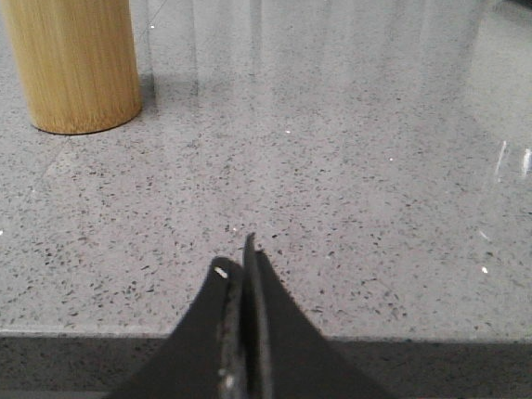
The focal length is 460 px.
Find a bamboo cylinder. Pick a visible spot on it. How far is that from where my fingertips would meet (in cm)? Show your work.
Where the fingertips would meet: pixel (243, 291), depth: about 11.7 cm
Bamboo cylinder: pixel (69, 37), depth: about 27.9 cm
Forward = object depth - fingertip depth = 27.9 - 11.7 = 16.2 cm
Right of the fingertips: about -10.2 cm
Down from the fingertips: about -11.0 cm
Straight-line distance = sqrt(forward^2 + right^2 + down^2) = sqrt(16.2^2 + (-10.2)^2 + (-11.0)^2) = 22.1 cm
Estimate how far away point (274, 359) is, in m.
0.07
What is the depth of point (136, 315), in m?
0.18
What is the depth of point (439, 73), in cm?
39.8
